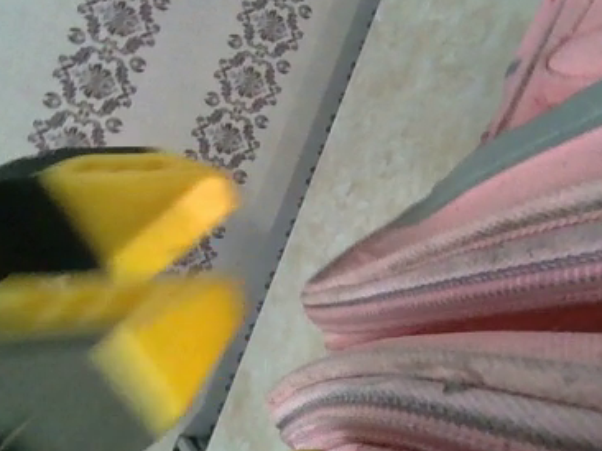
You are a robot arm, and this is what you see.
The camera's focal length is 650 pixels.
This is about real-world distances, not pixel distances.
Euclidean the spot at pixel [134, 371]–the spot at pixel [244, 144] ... 51.3cm
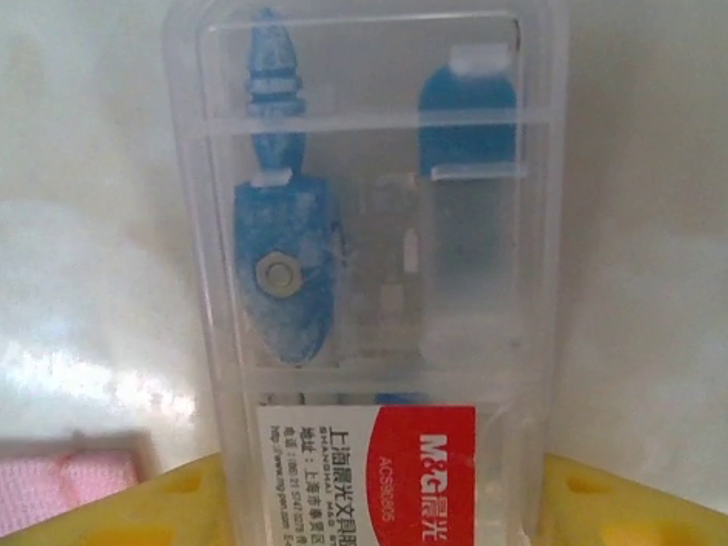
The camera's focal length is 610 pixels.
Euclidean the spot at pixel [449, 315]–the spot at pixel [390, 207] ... 1.5cm
